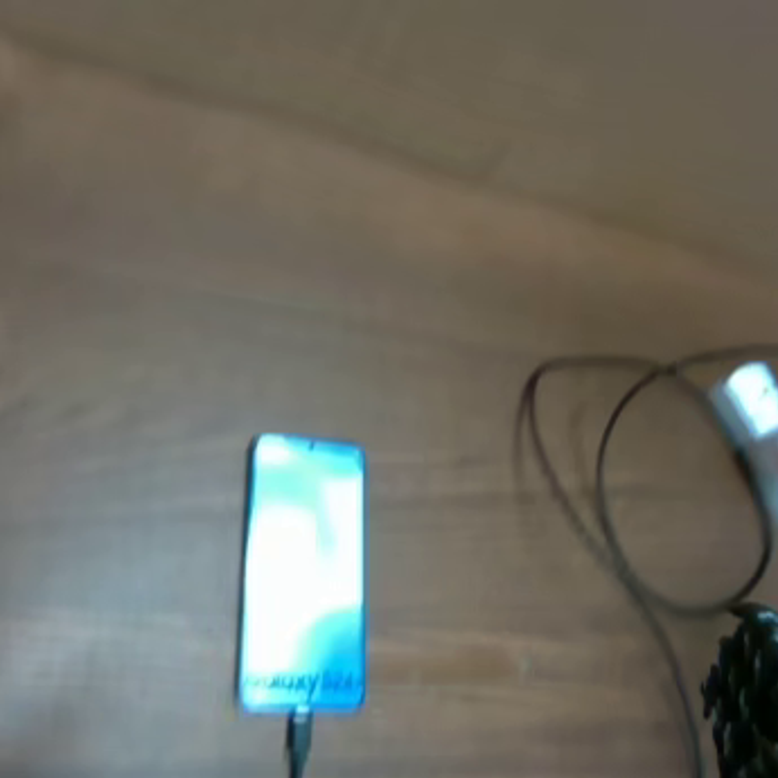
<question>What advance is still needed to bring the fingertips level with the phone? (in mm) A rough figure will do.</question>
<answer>About 271 mm, forward only.</answer>
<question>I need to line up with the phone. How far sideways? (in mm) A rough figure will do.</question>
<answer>Roughly 8 mm to the left.</answer>
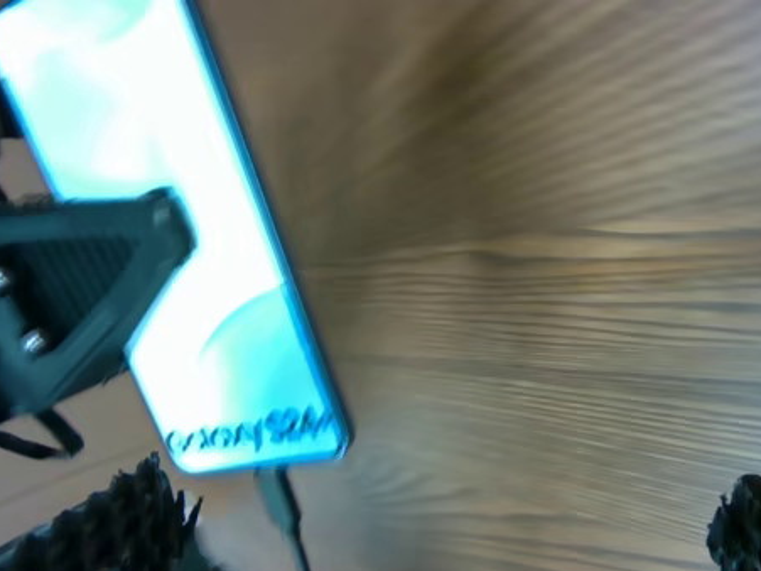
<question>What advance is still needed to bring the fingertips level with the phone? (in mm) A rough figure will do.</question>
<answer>About 93 mm, forward only.</answer>
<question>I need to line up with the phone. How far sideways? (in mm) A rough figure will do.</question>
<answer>Roughly 101 mm to the left.</answer>
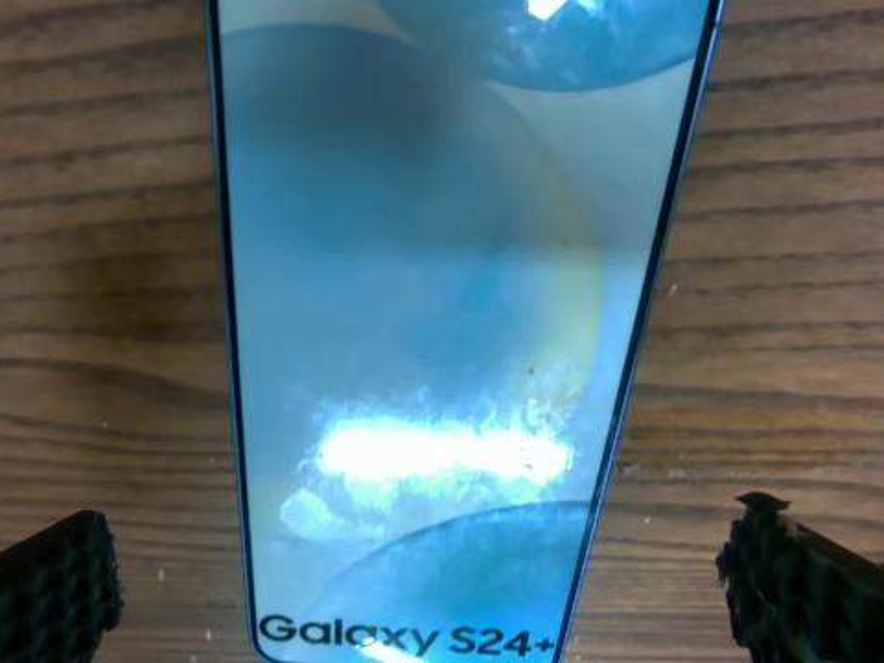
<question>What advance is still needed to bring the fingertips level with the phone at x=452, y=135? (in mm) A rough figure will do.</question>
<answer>About 27 mm, forward only.</answer>
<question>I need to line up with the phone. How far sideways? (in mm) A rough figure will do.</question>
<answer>Roughly 9 mm to the right.</answer>
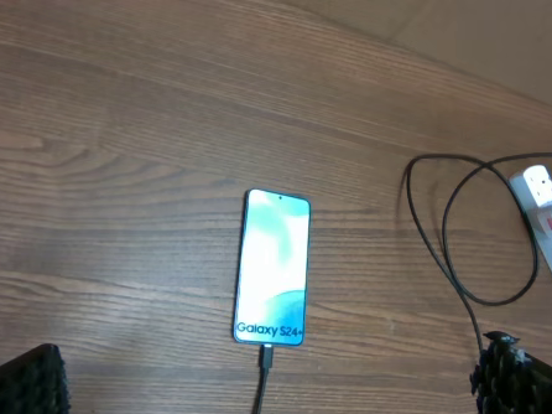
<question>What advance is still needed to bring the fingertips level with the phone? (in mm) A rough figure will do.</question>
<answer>About 292 mm, forward only.</answer>
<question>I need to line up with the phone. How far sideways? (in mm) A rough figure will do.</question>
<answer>Roughly 15 mm to the right.</answer>
